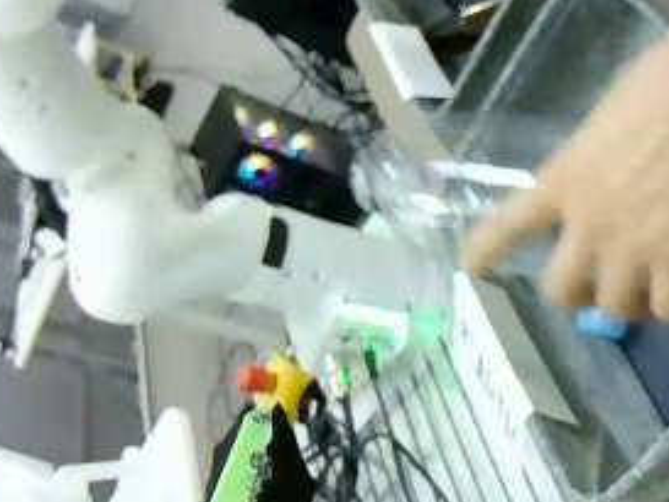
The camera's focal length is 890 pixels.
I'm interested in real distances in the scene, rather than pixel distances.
The segment joining pixel (x=317, y=243) and pixel (x=537, y=486) has a length of thirty-five centimetres.
Seen from the camera, of pixel (x=162, y=275) and pixel (x=346, y=378) the further one is pixel (x=346, y=378).
Along the camera's viewing axis, pixel (x=537, y=486) is sixty-eight centimetres out.
